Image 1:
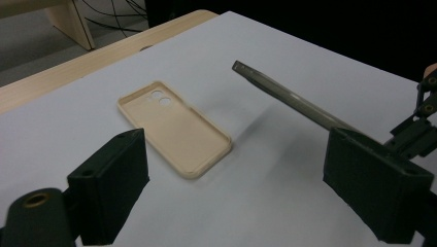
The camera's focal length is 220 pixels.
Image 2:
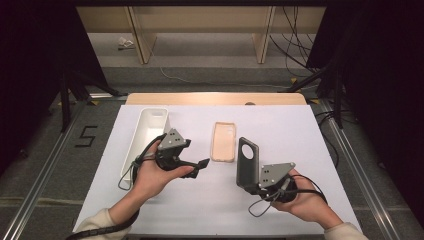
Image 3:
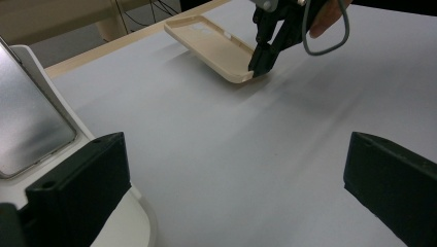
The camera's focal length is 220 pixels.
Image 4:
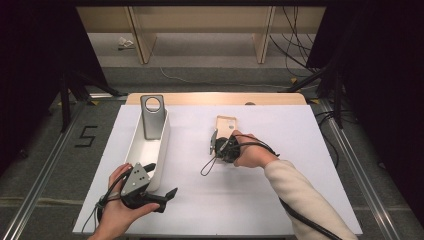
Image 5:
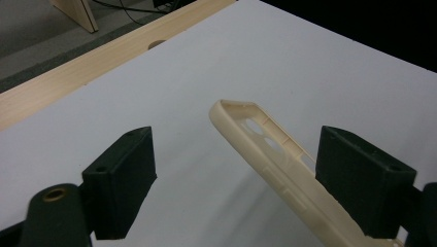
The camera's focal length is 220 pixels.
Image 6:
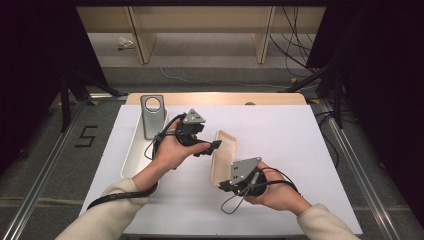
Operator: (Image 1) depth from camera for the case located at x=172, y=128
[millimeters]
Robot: 307 millimeters.
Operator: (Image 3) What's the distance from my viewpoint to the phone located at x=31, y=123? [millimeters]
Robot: 237 millimeters.
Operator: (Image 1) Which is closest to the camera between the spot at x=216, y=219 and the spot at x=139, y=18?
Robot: The spot at x=216, y=219.
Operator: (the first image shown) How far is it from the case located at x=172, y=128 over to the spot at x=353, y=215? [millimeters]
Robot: 242 millimeters.
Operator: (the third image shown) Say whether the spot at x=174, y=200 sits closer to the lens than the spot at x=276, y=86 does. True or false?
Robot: True.
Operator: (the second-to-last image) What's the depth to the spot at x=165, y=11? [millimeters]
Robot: 1642 millimeters.
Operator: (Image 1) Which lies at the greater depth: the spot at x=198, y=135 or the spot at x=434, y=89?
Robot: The spot at x=198, y=135.
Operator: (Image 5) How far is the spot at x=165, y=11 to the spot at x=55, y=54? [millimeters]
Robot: 782 millimeters.
